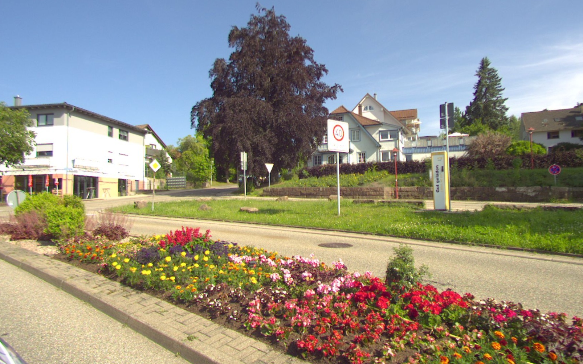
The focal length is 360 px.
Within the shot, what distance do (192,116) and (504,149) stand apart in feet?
107

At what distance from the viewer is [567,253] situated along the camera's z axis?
22.7 ft

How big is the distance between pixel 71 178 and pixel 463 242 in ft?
103

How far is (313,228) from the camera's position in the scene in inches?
441

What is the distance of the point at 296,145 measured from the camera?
33.3 m

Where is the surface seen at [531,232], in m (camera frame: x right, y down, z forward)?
(5.48, 1.13, 8.23)

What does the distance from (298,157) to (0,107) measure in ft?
79.6

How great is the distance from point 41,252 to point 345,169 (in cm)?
3638

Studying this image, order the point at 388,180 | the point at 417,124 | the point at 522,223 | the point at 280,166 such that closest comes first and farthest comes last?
the point at 522,223
the point at 388,180
the point at 280,166
the point at 417,124

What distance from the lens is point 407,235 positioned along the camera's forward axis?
9154 mm

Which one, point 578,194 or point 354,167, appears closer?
point 578,194

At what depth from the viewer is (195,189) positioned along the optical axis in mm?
50567

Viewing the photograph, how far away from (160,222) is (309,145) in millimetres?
20305

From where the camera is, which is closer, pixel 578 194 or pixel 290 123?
pixel 578 194

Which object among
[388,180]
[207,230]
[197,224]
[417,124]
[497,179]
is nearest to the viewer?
[207,230]

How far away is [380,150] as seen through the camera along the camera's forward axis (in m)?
44.6

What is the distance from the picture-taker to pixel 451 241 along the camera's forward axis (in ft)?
27.6

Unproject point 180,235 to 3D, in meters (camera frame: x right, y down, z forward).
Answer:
(-3.25, 1.52, 10.71)

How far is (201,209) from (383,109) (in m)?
48.5

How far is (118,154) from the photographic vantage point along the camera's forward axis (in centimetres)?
4244

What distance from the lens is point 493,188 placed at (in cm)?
2392

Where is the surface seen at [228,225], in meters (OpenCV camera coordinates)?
(-2.29, 1.53, 13.25)

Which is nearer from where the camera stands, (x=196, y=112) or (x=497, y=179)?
(x=497, y=179)
